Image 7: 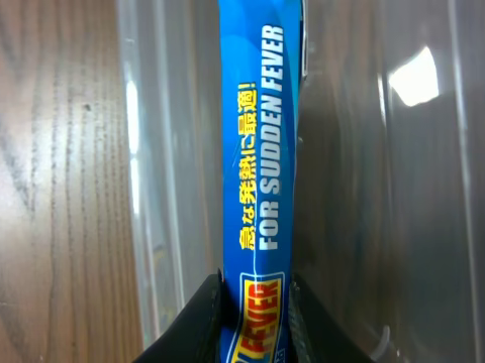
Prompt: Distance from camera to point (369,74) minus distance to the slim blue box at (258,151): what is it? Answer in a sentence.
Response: Point (369,74) is more remote from the camera than the slim blue box at (258,151) by 123 mm.

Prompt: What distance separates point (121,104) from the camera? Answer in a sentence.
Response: The range from the camera to point (121,104) is 202 mm.

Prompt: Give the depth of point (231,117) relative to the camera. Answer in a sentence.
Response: The camera depth at point (231,117) is 83 mm.

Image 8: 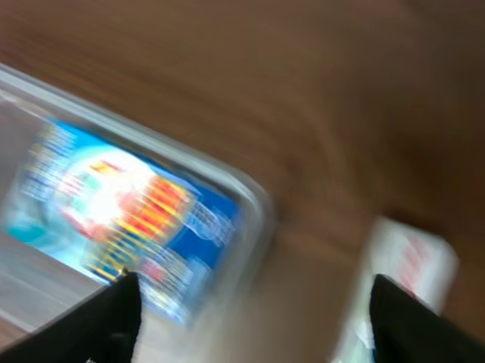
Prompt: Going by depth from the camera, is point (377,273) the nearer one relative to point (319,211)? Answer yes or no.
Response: Yes.

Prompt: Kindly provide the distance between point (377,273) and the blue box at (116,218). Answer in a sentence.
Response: In the real scene, point (377,273) and the blue box at (116,218) are separated by 204 mm, point to point.

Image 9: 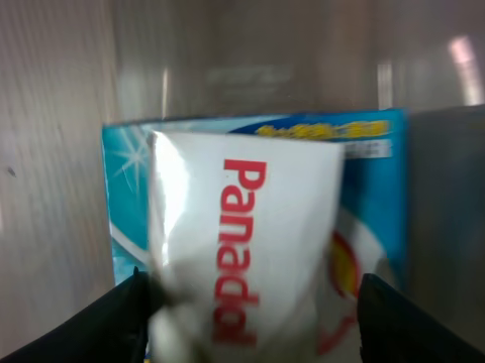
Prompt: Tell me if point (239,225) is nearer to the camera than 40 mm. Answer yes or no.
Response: No.

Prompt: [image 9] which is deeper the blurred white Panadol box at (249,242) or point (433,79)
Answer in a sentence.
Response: Between the blurred white Panadol box at (249,242) and point (433,79), the more distant from the lens is point (433,79).

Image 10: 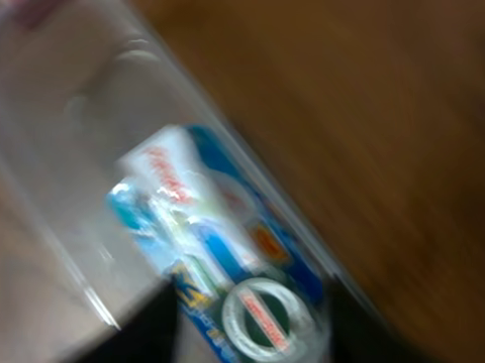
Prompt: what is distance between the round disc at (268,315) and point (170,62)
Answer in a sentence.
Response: Taking depth into account, the round disc at (268,315) and point (170,62) are 235 mm apart.

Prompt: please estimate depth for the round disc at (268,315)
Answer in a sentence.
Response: Looking through the camera, the round disc at (268,315) is about 231 mm away.

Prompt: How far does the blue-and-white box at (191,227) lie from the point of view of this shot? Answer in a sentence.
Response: Seen from the camera, the blue-and-white box at (191,227) lies at a depth of 244 mm.

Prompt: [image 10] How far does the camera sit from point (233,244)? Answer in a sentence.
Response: Point (233,244) has a depth from the camera of 239 mm.

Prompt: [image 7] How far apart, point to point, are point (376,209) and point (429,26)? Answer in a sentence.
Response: A string stretched from point (376,209) to point (429,26) would measure 122 mm.

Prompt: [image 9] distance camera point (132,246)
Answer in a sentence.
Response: The depth of point (132,246) is 110 mm.

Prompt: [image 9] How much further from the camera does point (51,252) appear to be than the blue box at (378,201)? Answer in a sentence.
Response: Along the optical axis, point (51,252) is offset behind the blue box at (378,201) by 47 mm.

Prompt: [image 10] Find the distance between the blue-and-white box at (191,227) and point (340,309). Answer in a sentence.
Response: The straight-line distance between the blue-and-white box at (191,227) and point (340,309) is 177 mm.

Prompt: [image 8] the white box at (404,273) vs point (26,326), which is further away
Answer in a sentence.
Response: Between point (26,326) and the white box at (404,273), the one that lies farther from the camera is point (26,326).

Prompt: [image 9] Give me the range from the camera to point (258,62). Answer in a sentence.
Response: Point (258,62) appears at a camera distance of 140 mm.

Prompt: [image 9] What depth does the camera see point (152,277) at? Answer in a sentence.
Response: Point (152,277) is at a depth of 90 mm.

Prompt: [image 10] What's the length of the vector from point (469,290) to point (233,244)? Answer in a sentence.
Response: The distance of point (469,290) from point (233,244) is about 199 mm.

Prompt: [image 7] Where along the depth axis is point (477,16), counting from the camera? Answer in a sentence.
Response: The depth of point (477,16) is 201 mm.

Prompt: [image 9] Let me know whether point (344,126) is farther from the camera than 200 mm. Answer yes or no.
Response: No.

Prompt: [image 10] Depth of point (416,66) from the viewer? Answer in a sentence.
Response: The estimated depth of point (416,66) from the camera is 270 mm.

